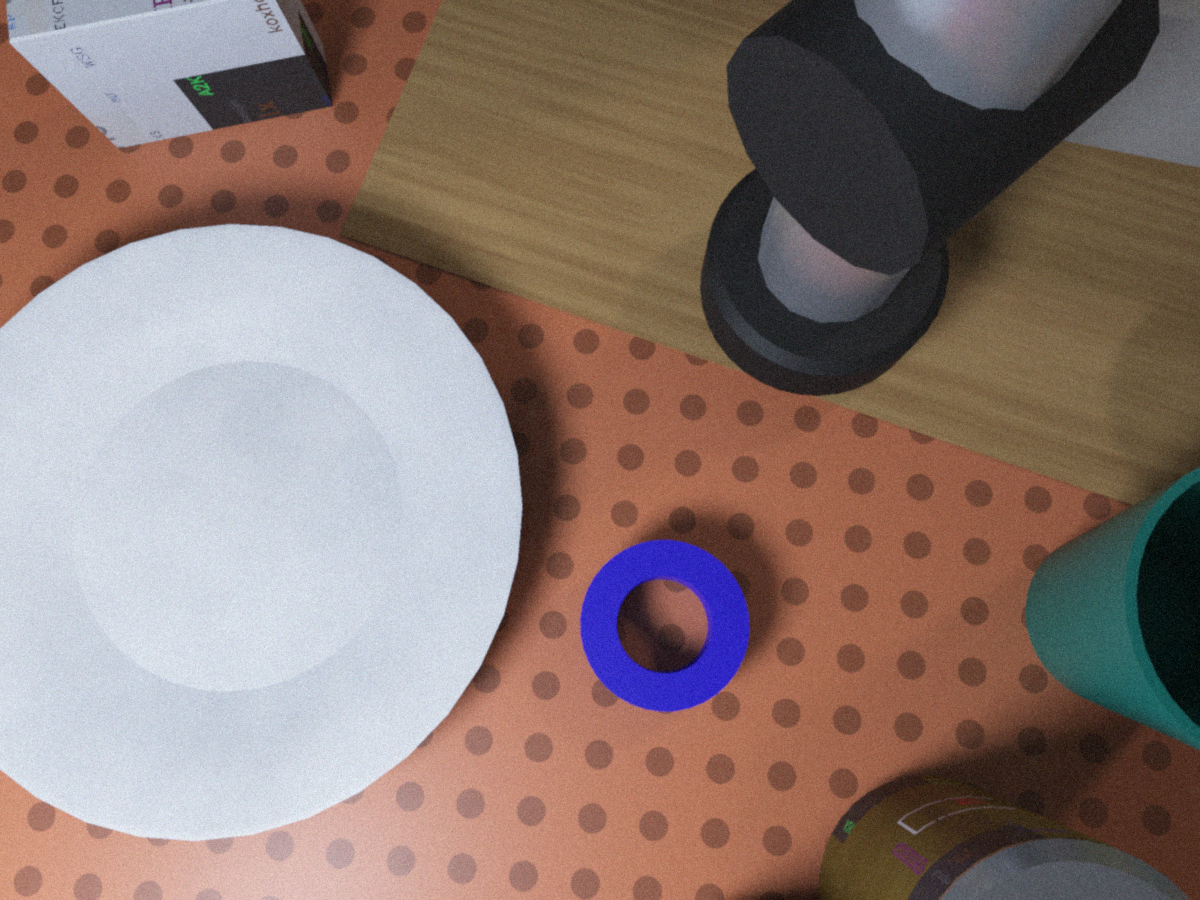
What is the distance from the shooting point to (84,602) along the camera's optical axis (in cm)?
33.9

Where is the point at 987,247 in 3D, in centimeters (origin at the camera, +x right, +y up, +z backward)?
(14.6, 7.6, -36.0)

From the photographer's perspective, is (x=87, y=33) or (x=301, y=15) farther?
(x=301, y=15)

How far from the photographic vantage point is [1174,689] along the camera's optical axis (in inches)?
12.60

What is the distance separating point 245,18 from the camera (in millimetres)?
320

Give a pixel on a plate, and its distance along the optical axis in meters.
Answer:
(240, 530), 0.343 meters

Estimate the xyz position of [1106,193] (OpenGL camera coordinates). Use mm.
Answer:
(192, 97, -364)

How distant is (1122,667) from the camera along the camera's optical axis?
0.255m

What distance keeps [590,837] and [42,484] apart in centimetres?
23.0

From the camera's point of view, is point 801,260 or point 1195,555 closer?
point 801,260

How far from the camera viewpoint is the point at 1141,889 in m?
0.216

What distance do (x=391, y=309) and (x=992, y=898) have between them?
0.254m

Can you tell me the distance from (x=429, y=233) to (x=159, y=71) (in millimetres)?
107

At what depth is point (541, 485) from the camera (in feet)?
1.141

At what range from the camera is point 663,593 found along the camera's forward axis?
0.340 meters

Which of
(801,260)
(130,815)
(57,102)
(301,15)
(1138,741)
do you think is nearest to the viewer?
(801,260)

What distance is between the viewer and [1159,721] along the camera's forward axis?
0.254 m

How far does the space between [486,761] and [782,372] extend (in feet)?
0.550
